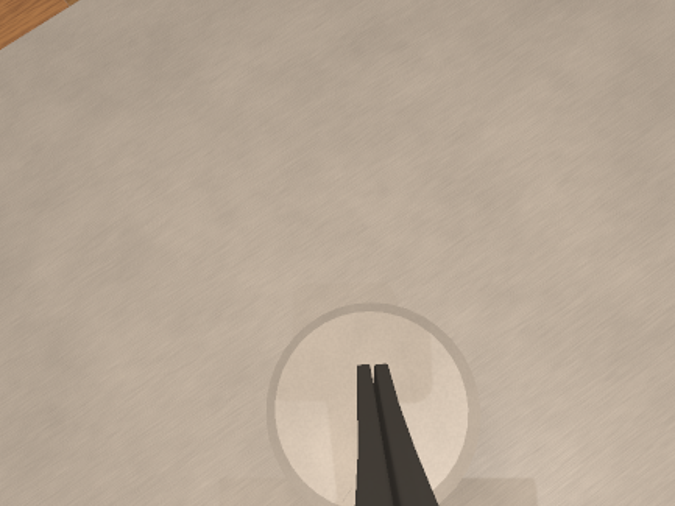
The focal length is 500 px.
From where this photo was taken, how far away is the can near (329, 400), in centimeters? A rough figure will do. 15
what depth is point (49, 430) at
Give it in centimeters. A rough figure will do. 29
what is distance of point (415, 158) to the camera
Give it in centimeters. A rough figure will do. 32
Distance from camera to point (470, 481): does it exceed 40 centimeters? nope
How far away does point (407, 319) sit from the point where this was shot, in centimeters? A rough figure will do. 16
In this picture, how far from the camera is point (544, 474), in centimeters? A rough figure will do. 25
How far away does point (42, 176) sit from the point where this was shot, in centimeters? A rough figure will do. 35
